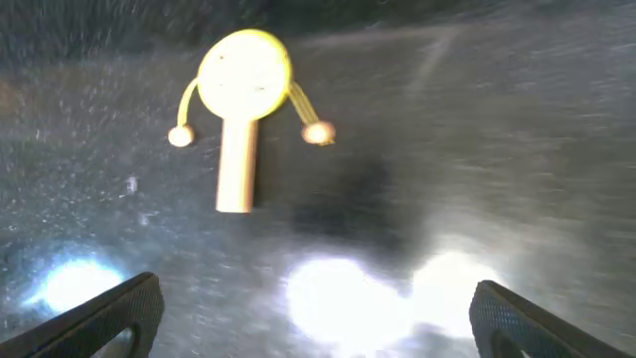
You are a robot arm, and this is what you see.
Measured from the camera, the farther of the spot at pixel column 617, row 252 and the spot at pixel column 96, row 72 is the spot at pixel column 96, row 72.
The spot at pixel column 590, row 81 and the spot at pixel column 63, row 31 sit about 33 centimetres from each other.
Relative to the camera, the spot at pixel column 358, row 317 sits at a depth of 20 centimetres.
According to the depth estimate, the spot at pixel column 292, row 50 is 20 centimetres from the camera.
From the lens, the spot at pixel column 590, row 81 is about 17 centimetres away.
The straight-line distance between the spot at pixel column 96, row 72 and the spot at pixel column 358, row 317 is 24 centimetres.
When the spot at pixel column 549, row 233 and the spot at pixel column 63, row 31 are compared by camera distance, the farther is the spot at pixel column 63, row 31.
